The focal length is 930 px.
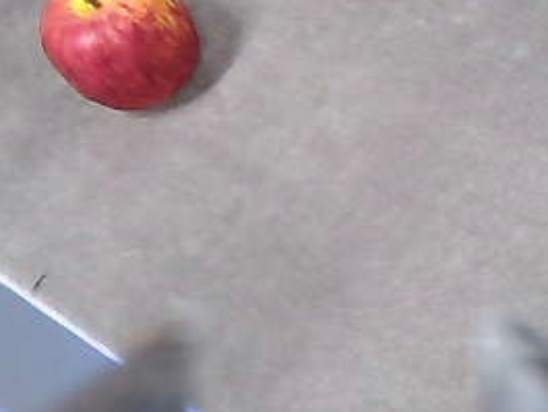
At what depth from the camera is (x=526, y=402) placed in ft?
0.37

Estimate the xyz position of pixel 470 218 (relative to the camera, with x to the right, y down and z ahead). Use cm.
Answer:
(8.6, 0.6, 40.3)

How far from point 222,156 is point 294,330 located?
104 mm

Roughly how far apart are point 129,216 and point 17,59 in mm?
146

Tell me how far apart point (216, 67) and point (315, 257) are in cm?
13.2

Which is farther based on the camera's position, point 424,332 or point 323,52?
point 323,52

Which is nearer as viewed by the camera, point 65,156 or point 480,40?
point 480,40

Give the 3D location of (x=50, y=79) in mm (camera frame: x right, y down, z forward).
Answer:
(-126, -72, 537)

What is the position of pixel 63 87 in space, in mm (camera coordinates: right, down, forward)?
(-118, -66, 530)

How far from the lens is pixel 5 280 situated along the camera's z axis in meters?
0.48

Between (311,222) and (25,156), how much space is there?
0.18 m

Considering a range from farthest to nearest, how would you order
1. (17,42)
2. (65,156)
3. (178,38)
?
(17,42) > (65,156) > (178,38)

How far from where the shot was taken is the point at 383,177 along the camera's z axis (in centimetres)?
42.9

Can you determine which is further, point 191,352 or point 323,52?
point 323,52

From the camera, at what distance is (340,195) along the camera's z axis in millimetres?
433

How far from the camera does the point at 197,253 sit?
44.7 cm

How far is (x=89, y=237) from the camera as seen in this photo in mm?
474

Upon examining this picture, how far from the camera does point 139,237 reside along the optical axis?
46.4 cm

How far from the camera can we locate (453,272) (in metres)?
0.40

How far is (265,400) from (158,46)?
17.9 centimetres

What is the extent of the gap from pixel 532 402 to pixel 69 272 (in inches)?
15.08

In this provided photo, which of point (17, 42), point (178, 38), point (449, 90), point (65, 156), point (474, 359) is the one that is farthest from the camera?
point (17, 42)

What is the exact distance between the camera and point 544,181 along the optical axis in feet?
1.30
